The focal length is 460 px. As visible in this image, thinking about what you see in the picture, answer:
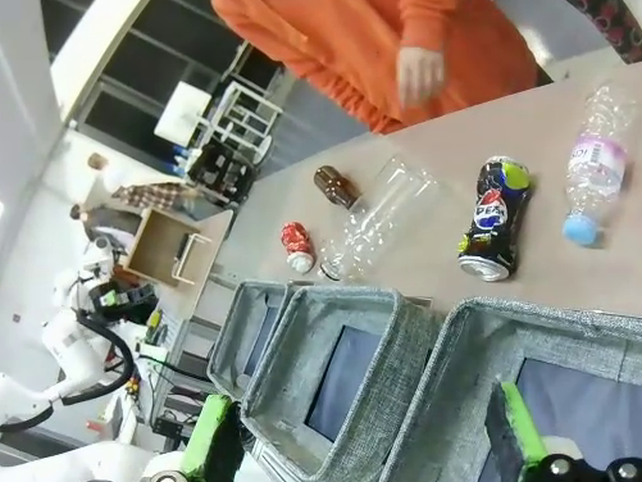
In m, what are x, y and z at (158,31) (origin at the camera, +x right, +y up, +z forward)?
(-2.196, 2.823, 5.569)

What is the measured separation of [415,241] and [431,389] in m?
0.288

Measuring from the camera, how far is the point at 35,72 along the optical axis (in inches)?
137.35

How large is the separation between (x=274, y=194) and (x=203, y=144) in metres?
1.329

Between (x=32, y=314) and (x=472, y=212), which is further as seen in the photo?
(x=32, y=314)

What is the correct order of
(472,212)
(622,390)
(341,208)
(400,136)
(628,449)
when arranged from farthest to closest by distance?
(341,208) > (400,136) > (472,212) > (622,390) > (628,449)

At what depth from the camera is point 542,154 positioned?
0.489m

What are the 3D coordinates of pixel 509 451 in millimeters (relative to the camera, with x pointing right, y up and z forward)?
(52, -58, 112)

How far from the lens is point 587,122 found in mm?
397

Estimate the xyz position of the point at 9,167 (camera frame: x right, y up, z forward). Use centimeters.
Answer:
(-312.8, 78.8, 391.3)

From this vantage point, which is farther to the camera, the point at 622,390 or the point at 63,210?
the point at 63,210

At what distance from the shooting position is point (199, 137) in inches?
210.52

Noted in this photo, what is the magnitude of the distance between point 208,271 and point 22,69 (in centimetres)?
271.2

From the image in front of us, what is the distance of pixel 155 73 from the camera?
5631mm

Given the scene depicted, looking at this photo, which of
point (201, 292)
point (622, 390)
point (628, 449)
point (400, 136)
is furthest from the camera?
point (201, 292)

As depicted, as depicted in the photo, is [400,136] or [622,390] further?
[400,136]

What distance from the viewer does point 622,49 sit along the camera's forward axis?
3.628ft

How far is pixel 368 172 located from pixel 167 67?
5710mm

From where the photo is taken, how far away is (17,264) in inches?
189.08

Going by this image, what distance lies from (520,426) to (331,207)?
838 mm

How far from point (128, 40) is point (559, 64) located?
5451 millimetres

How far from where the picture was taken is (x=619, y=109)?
14.96 inches

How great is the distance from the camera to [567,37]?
1.799 metres
